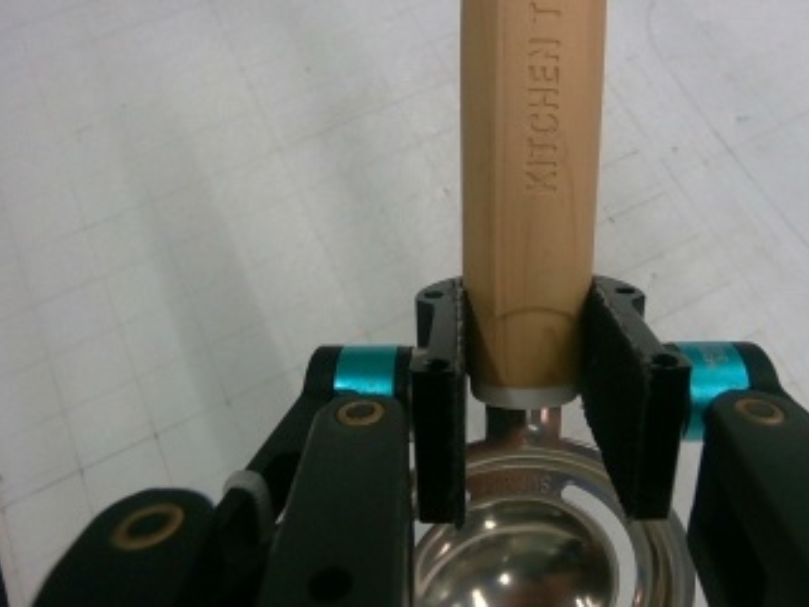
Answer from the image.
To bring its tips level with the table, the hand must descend 6.7 centimeters.
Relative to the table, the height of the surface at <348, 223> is 0.0 centimeters.
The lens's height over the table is 17.6 centimeters.
